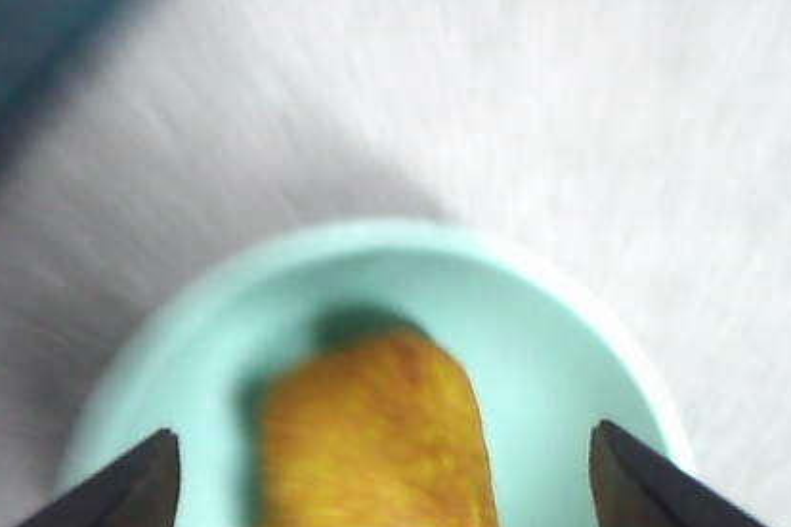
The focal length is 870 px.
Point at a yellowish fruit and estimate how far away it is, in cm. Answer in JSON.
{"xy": [379, 526], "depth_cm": 17.0}
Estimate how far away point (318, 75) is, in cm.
22.4
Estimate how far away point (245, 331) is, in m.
0.211
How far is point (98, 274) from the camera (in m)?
0.210
